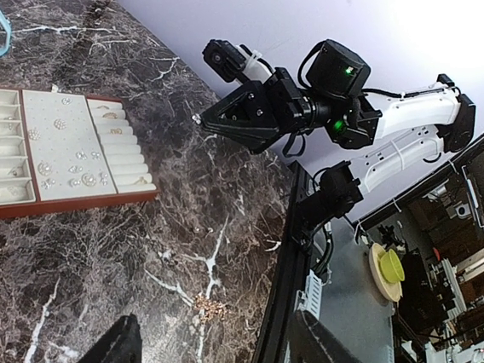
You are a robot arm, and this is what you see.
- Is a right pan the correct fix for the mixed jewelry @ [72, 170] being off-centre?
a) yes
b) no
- b
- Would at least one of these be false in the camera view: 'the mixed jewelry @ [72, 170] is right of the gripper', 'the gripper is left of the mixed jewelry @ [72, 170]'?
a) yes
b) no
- a
